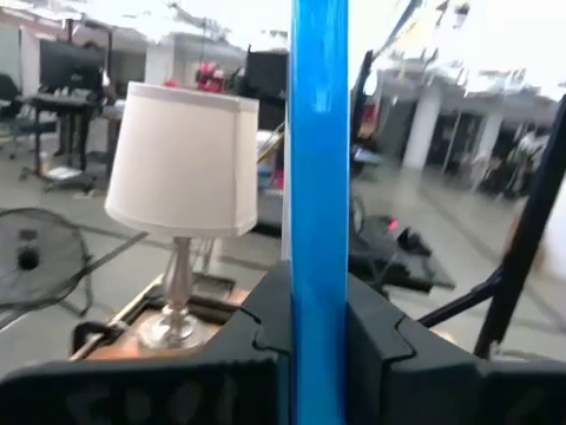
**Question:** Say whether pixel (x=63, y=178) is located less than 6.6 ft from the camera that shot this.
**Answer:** nope

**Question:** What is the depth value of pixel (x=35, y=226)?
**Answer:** 7.2 ft

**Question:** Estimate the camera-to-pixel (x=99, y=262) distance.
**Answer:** 9.1 ft

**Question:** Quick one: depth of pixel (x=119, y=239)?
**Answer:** 10.4 ft

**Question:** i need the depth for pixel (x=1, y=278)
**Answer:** 6.9 ft

